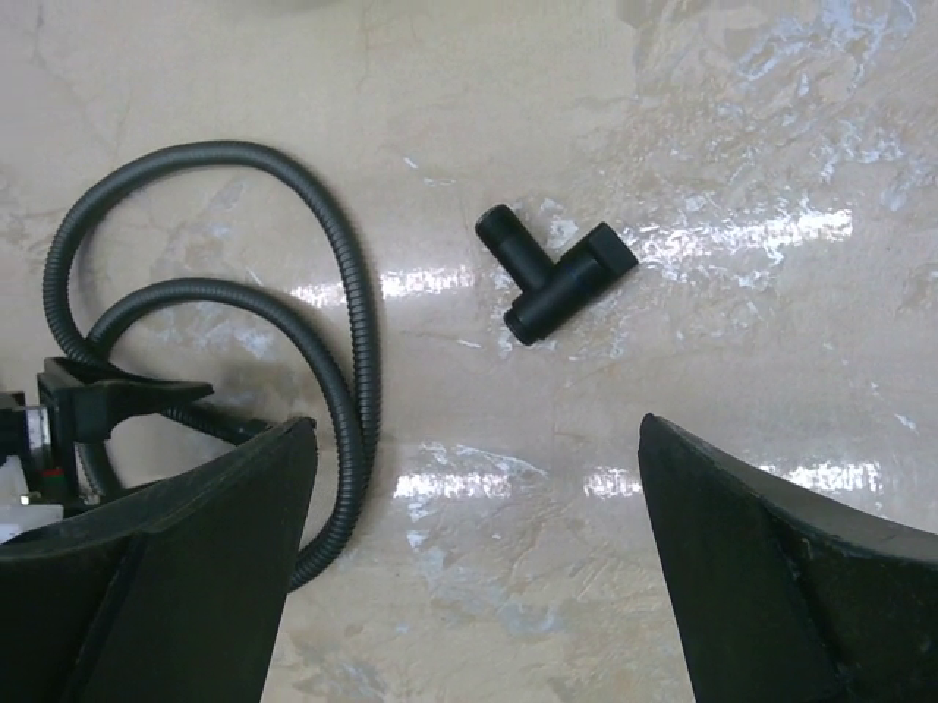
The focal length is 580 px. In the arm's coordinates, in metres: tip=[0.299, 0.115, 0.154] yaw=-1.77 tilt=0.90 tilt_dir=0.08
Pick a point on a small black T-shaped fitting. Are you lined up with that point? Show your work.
Small black T-shaped fitting: pixel (559, 289)
Spot straight below the gripper: (572, 391)
Error right in the picture ≈ -0.001 m
Error up in the picture ≈ 0.048 m
Picture right, in the arm's axes = (cos(yaw), sin(yaw)) = (cos(-1.77), sin(-1.77)) = (-0.198, -0.980)
Picture up, in the arm's axes = (-sin(yaw), cos(yaw)) = (0.980, -0.198)
Move = error right · picture right + error up · picture up = -0.001 · (-0.198, -0.980) + 0.048 · (0.980, -0.198) = (0.047, -0.009) m
New position = tip + move = (0.299, 0.115) + (0.047, -0.009) = (0.346, 0.106) m
Length of the move = √(0.047² + (-0.009)²) = 0.048 m
Lined up (within 0.02 m)? 0.048 ≥ 0.02, so no
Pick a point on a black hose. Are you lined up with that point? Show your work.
Black hose: pixel (356, 418)
Spot straight below the gripper: (572, 391)
Error right in the picture ≈ -0.109 m
Error up in the picture ≈ -0.016 m
Picture right, in the arm's axes = (cos(yaw), sin(yaw)) = (cos(-1.77), sin(-1.77)) = (-0.198, -0.980)
Picture up, in the arm's axes = (-sin(yaw), cos(yaw)) = (0.980, -0.198)
Move = error right · picture right + error up · picture up = -0.109 · (-0.198, -0.980) + (-0.016) · (0.980, -0.198) = (0.006, 0.110) m
New position = tip + move = (0.299, 0.115) + (0.006, 0.110) = (0.305, 0.225) m
Length of the move = √(0.006² + 0.110²) = 0.110 m
Lined up (within 0.02 m)? 0.110 ≥ 0.02, so no
